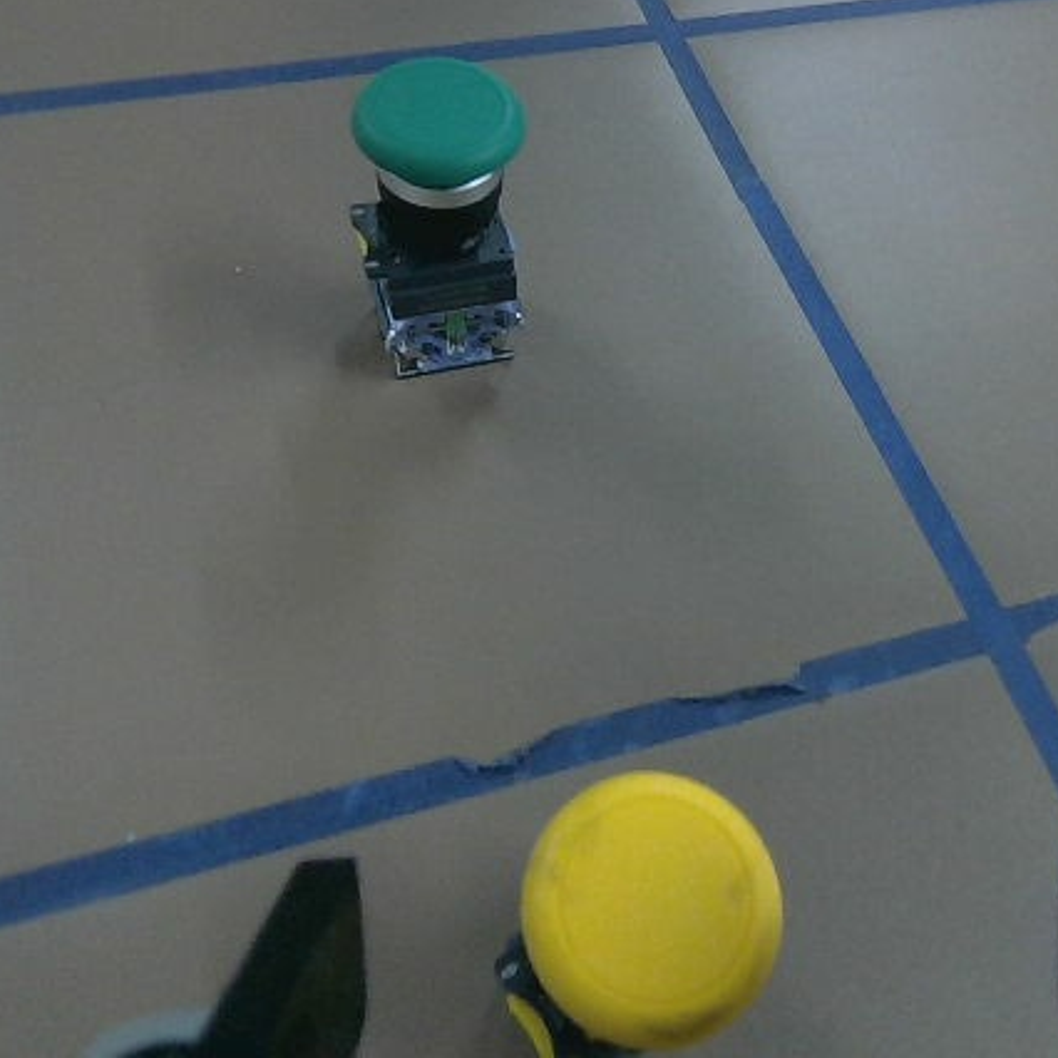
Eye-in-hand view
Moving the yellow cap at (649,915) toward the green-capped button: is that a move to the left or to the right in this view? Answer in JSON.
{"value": "left"}

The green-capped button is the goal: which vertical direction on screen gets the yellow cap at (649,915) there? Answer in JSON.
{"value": "up"}

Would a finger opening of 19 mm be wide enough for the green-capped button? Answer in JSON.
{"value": false}

